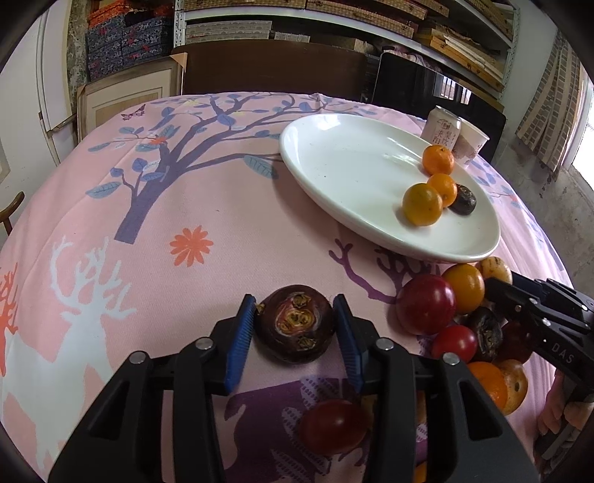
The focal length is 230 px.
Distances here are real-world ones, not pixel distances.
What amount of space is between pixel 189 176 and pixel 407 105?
278.6cm

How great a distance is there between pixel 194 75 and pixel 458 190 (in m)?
1.073

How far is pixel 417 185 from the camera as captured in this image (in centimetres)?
17.2

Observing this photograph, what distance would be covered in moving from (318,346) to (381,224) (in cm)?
11.8

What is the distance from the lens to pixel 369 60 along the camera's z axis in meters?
0.764

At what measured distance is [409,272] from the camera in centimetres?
15.8

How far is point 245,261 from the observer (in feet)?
0.480

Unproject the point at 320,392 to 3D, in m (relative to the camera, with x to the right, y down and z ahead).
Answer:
(0.014, 0.077, 0.100)

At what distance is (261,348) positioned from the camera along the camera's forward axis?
0.113m

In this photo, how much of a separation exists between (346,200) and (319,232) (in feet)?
0.147

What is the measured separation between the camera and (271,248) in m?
0.156

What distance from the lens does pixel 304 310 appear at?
0.349ft

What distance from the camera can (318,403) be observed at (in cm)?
8.7

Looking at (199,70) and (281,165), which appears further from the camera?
(199,70)

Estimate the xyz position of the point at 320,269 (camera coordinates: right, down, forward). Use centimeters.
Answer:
(1.8, 1.7, 14.9)

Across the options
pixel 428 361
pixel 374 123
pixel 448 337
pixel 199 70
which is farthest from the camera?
pixel 199 70

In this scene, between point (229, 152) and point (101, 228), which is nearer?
point (101, 228)

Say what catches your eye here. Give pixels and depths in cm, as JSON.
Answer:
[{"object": "dark purple mangosteen", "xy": [295, 323], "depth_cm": 10.3}]
